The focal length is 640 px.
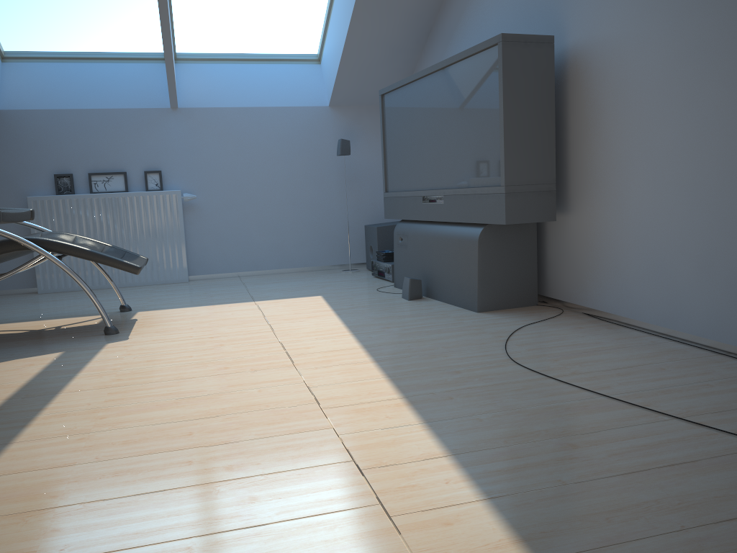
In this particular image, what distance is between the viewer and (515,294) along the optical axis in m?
3.63

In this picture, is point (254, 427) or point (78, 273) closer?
point (254, 427)

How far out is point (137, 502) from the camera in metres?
1.48

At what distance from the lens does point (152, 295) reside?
486cm

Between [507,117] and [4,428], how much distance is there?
2559 millimetres

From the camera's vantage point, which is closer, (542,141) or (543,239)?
(542,141)

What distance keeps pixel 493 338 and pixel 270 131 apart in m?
3.52

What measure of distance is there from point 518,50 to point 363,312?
165 cm

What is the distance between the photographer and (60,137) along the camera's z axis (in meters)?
5.29

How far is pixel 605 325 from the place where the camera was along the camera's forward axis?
10.2 ft

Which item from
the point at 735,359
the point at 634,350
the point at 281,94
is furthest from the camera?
the point at 281,94

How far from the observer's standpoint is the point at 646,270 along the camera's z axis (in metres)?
2.89

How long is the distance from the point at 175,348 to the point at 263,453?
57.4 inches

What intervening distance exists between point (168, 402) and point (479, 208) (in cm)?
202

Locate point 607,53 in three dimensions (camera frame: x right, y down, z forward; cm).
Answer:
(114, -106, 303)

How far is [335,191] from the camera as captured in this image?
19.5ft

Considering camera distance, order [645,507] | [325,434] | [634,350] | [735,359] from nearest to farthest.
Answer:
[645,507] < [325,434] < [735,359] < [634,350]

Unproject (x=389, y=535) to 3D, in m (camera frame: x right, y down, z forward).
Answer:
(0.04, 0.52, 1.28)

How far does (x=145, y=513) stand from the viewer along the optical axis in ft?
4.68

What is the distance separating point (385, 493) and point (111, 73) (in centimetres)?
515

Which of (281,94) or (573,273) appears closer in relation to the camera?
(573,273)

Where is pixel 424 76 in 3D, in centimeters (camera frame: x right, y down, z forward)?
(35, -127, 405)

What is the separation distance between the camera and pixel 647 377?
224 centimetres
